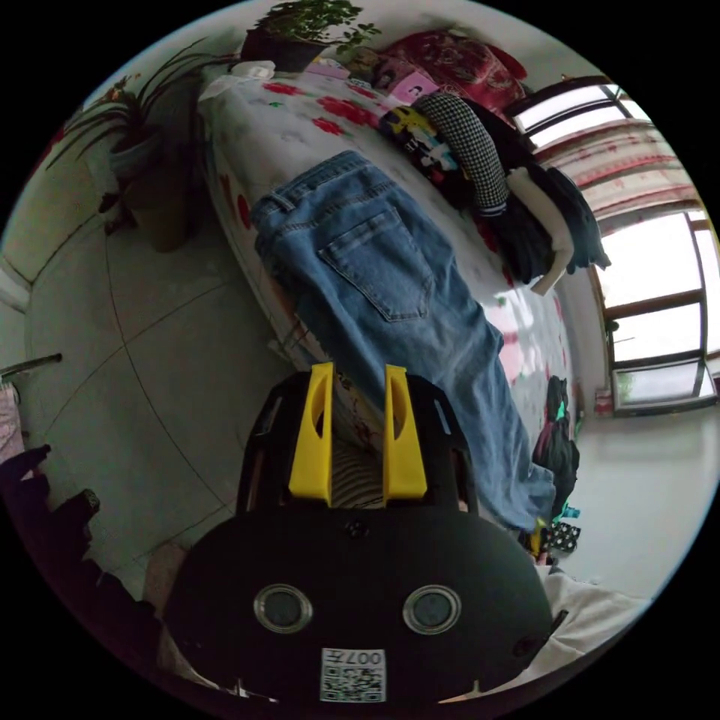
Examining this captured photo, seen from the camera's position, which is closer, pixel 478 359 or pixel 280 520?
pixel 280 520

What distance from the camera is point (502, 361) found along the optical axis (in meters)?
0.581

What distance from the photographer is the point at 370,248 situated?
0.300 metres

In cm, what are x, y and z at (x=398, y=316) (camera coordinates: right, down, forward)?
(5.2, -7.7, 32.0)

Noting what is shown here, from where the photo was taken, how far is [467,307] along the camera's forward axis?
43.1cm

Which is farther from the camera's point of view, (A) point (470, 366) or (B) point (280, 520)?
(A) point (470, 366)

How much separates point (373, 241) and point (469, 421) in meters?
0.408

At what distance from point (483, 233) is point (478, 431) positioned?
740 millimetres

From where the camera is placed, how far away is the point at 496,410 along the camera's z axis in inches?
19.59

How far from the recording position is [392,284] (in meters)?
0.320

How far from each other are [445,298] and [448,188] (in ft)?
1.493

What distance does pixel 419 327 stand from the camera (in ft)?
1.130

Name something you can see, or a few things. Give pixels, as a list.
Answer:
- bed (292,120)
- red patterned cushion (457,64)
- checked garment (469,146)
- window (660,315)
- plant (311,26)

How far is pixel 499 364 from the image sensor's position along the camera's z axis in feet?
1.664

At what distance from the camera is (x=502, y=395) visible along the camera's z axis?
0.518m

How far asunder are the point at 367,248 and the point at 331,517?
335 millimetres

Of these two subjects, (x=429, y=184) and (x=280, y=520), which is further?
(x=429, y=184)

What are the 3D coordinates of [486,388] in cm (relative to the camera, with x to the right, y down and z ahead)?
(29.1, 5.5, 45.4)
